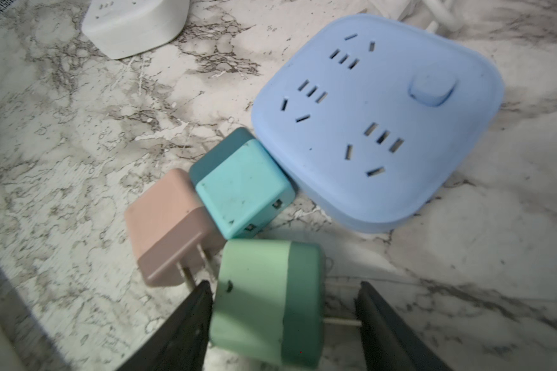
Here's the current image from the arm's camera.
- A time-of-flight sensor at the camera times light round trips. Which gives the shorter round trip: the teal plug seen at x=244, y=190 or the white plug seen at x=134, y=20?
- The teal plug
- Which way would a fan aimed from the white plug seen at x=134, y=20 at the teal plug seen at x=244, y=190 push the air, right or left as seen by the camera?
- Right
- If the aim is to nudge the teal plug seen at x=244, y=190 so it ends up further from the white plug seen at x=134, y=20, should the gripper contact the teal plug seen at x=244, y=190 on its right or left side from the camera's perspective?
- Left
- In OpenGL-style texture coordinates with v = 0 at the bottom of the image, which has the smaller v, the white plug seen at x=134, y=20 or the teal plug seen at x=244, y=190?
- The teal plug
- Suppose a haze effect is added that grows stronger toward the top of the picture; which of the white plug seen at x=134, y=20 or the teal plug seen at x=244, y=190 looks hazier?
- The white plug
